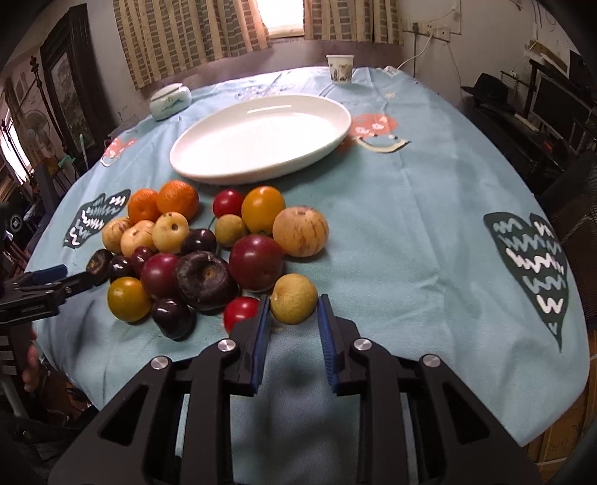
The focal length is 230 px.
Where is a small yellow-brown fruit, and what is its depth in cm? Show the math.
Pixel: (294, 297)
Endpoints: (285, 324), (301, 275)
Size in the image = √((301 − 285)² + (324 − 275)²) = 52 px
True size ≈ 2.7 cm
Depth = focal length × true size ÷ size in the image = 230 × 2.7 ÷ 52 = 11.9 cm
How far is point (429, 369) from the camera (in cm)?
5.7
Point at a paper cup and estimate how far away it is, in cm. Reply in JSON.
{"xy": [340, 69], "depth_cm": 44.6}
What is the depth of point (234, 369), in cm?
6.8
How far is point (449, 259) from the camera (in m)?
0.152
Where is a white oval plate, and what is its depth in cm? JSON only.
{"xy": [261, 138], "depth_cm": 30.4}
